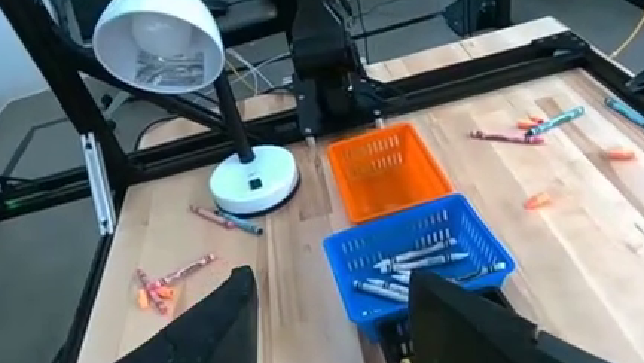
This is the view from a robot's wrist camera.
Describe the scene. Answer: A light wooden table is surrounded by a black metal frame, with dark gripper fingers at the bottom of the view. A desk lamp stands near two plastic baskets, one orange and one blue. Crayons and small orange pieces are scattered on the table, and more crayons lie in the blue basket.
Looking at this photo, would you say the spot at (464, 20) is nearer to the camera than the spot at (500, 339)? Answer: No.
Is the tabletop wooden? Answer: Yes, it's light wood.
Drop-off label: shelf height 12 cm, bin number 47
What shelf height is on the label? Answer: 12 cm
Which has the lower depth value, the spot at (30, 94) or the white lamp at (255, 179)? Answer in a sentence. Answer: The white lamp at (255, 179) sits closer.
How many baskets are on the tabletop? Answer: There are two baskets.
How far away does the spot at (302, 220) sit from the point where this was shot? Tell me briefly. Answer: Roughly 617 millimetres from the viewpoint.
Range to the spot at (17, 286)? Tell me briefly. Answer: Looks like 1887 millimetres.
